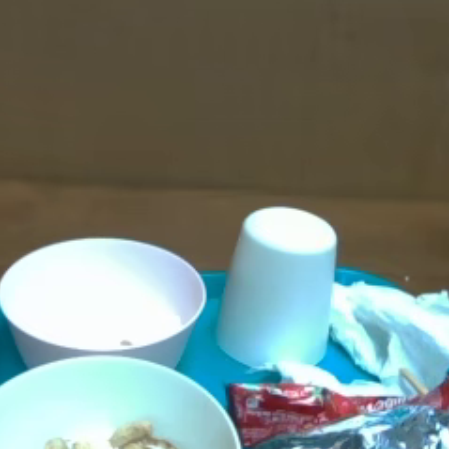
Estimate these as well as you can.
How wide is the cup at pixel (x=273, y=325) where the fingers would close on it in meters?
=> 0.06m
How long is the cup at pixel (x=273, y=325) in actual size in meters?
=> 0.10m
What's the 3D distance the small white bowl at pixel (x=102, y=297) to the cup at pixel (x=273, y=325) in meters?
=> 0.12m
